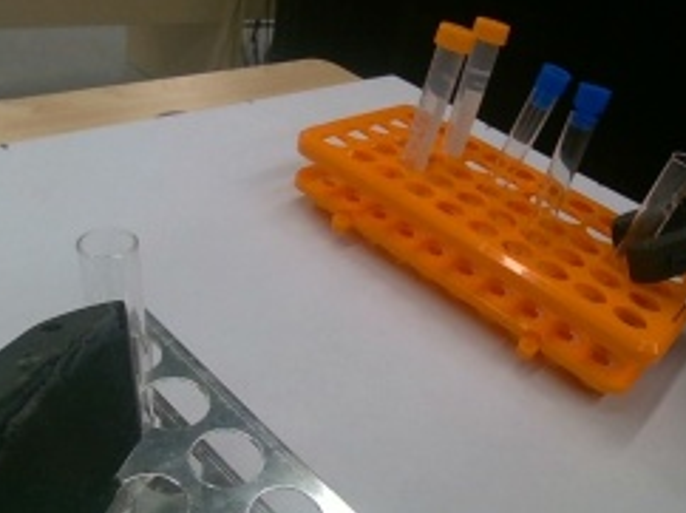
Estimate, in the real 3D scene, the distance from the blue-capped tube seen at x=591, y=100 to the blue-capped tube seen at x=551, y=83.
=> 29 millimeters.
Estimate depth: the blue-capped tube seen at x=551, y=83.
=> 326 millimeters.
